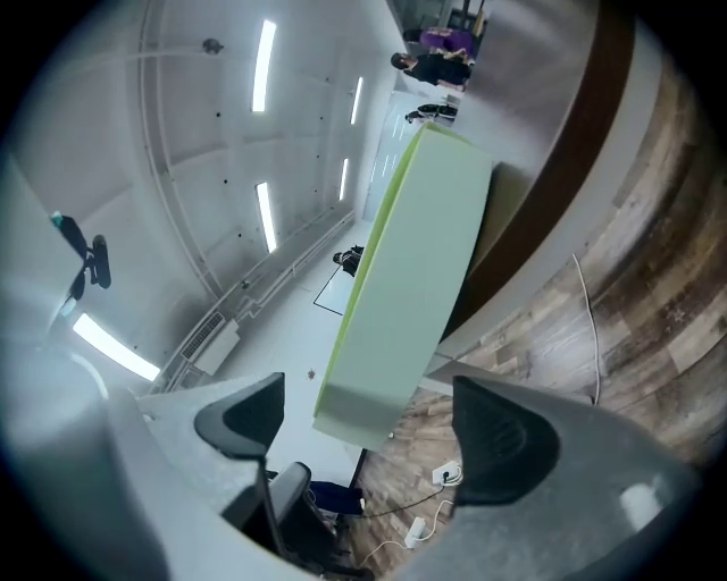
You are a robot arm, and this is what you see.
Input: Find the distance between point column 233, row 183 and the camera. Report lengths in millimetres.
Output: Its depth is about 2237 millimetres.
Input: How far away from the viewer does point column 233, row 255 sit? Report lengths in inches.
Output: About 115.4 inches from the camera.
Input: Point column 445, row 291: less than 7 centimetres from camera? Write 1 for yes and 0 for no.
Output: 0
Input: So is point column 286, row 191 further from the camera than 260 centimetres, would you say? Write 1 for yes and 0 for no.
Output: 1
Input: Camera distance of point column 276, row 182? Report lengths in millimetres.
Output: Somewhere near 3188 millimetres.
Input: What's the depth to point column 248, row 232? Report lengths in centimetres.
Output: Depth: 307.9 centimetres.
